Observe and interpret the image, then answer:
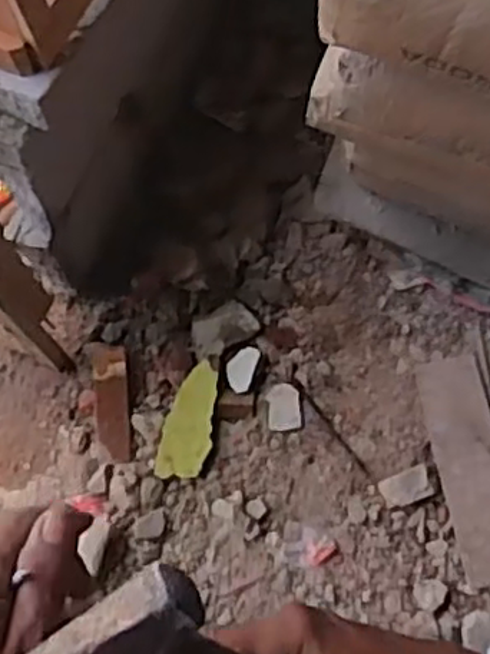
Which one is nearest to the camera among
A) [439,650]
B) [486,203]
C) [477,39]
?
[439,650]

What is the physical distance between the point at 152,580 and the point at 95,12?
0.996 metres

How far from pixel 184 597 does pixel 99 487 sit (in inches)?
42.35

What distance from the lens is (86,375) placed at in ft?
4.693

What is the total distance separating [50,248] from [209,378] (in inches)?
12.24

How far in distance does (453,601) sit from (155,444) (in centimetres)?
49.7

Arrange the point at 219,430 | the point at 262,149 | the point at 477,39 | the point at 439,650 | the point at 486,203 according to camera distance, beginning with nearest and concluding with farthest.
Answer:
1. the point at 439,650
2. the point at 477,39
3. the point at 486,203
4. the point at 219,430
5. the point at 262,149

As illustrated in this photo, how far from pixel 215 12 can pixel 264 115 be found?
0.202 metres

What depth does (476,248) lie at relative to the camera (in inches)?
54.07

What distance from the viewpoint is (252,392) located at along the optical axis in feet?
4.558

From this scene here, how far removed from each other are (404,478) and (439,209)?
413mm

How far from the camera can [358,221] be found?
1380 millimetres

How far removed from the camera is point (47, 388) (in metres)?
1.451

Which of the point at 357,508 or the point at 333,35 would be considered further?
the point at 357,508

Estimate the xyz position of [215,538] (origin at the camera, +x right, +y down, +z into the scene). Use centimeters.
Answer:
(-4.2, 31.5, 134.4)

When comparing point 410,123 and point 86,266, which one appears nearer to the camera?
point 410,123

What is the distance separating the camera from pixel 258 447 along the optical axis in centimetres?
137.1

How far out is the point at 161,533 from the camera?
135.6 cm

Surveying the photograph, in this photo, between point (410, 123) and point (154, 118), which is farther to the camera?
point (154, 118)

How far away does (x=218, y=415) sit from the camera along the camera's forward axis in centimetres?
138.1

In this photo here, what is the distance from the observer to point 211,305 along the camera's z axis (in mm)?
1443

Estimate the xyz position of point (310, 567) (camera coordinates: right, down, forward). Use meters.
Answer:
(0.097, 0.352, 1.313)

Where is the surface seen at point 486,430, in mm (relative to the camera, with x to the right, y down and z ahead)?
(367, 156, 1329)
